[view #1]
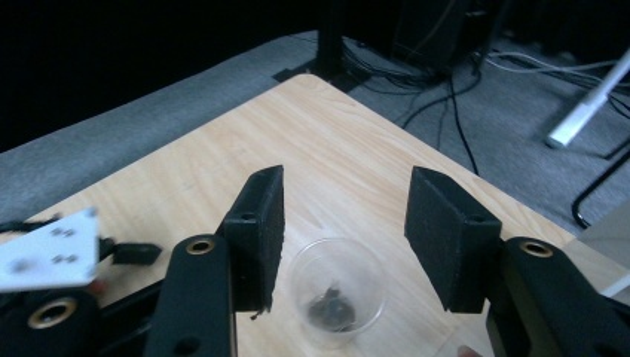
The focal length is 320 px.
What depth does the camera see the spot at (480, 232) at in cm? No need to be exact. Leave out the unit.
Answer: 7
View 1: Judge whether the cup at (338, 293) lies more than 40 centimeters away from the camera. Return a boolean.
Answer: false
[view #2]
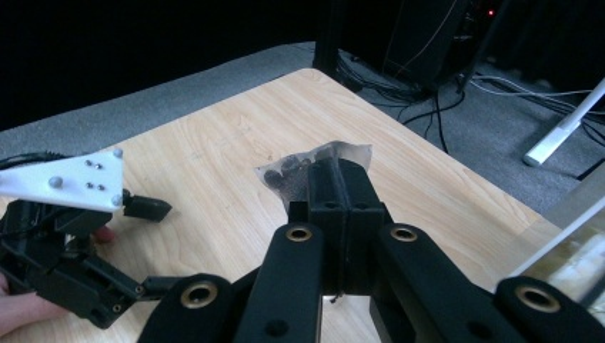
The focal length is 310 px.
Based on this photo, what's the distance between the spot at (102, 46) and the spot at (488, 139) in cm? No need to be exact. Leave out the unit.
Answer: 160
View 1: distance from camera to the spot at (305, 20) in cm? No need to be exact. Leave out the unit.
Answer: 148
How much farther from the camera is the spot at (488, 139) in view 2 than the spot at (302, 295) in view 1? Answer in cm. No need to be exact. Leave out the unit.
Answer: 119
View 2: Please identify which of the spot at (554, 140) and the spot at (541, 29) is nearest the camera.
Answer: spot at (554, 140)
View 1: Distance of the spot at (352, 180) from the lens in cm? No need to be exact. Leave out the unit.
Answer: 40
